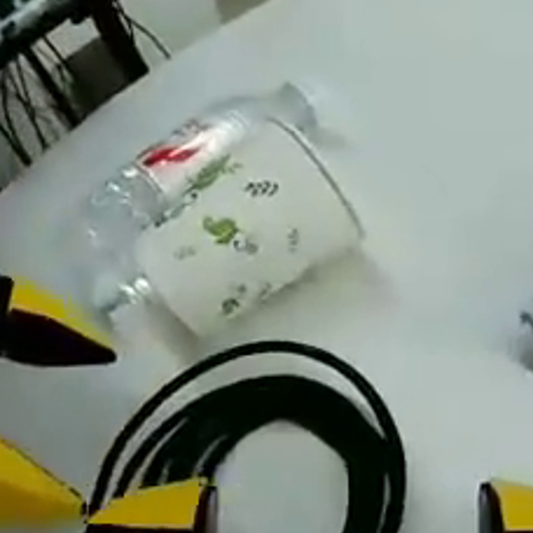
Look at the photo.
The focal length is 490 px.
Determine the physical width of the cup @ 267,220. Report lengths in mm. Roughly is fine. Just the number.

56

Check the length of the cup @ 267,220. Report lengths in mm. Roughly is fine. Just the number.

81

